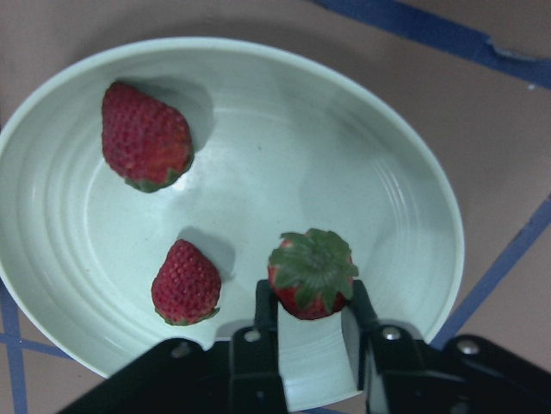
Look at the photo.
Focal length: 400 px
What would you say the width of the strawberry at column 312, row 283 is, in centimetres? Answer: approximately 3.0 centimetres
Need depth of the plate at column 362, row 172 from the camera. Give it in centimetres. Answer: approximately 15.7 centimetres
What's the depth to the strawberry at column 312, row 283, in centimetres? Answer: approximately 12.9 centimetres
